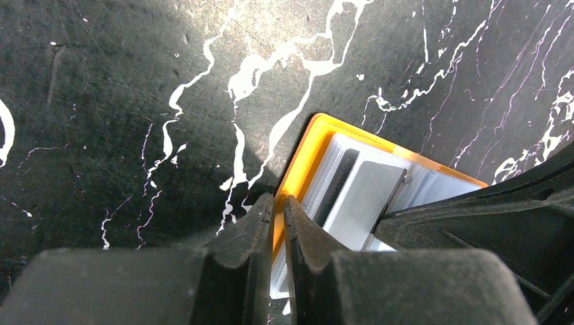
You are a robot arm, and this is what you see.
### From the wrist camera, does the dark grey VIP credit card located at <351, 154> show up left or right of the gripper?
Right

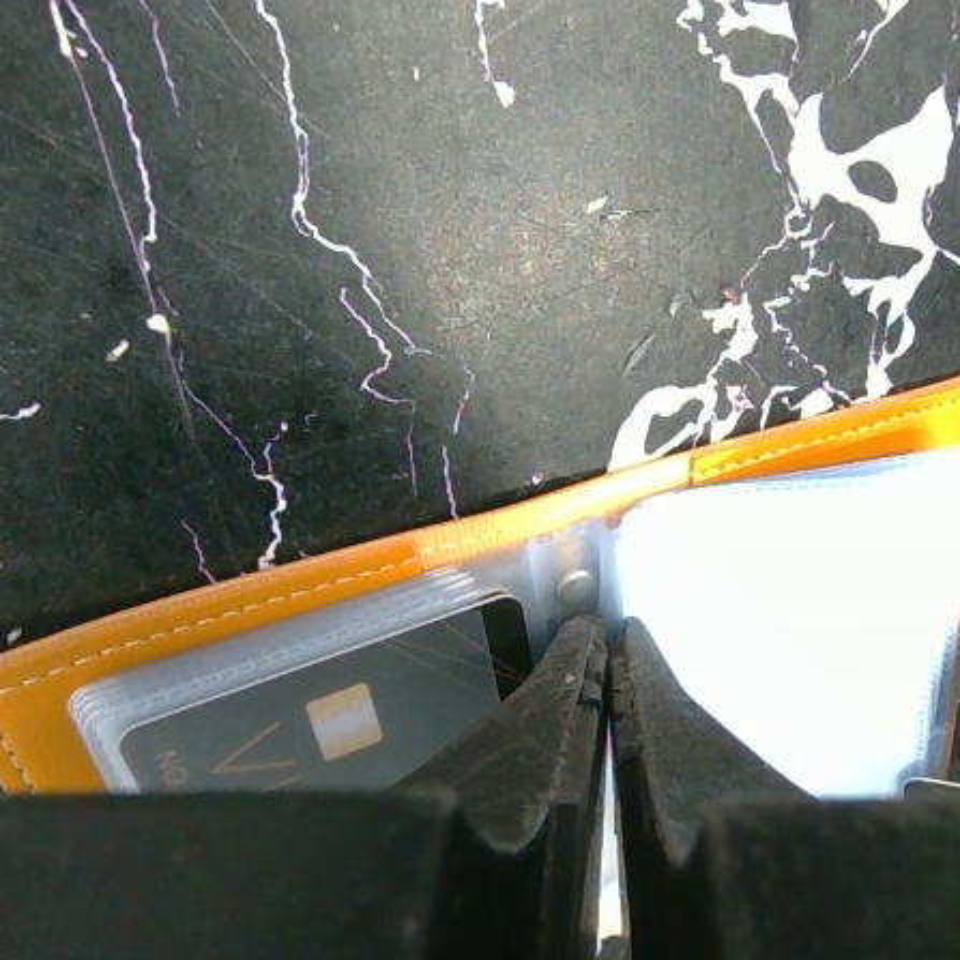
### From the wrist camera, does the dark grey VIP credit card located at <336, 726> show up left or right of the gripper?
Left

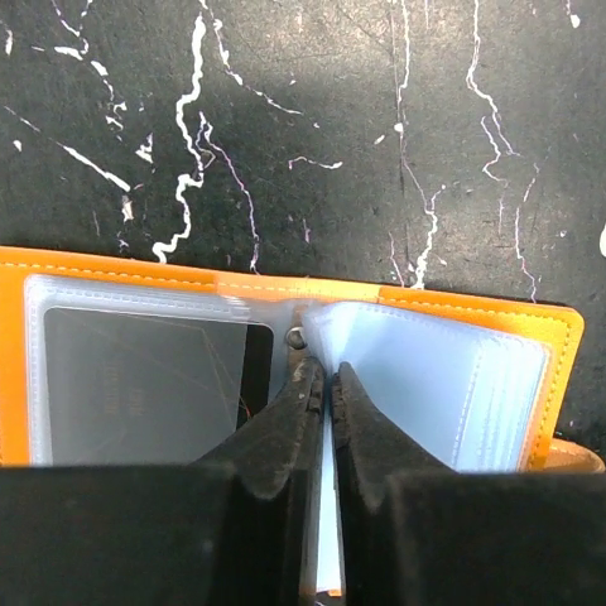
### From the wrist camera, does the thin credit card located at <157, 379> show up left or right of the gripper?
Left

